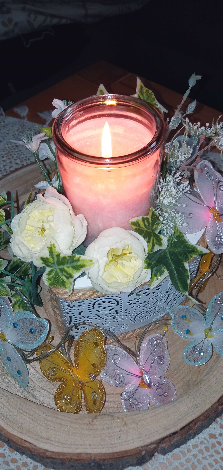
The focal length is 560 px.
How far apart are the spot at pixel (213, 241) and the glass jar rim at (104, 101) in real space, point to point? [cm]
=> Roughly 14.3 centimetres.
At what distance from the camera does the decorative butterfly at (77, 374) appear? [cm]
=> Somewhere near 45.4 centimetres.
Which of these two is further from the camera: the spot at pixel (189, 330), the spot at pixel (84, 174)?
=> The spot at pixel (189, 330) is the farther one.
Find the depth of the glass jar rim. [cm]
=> It's 44.7 centimetres away.
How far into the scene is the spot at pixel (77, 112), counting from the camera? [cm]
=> The depth is 44.1 centimetres.
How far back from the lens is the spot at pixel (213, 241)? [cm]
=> Looks like 45.4 centimetres.
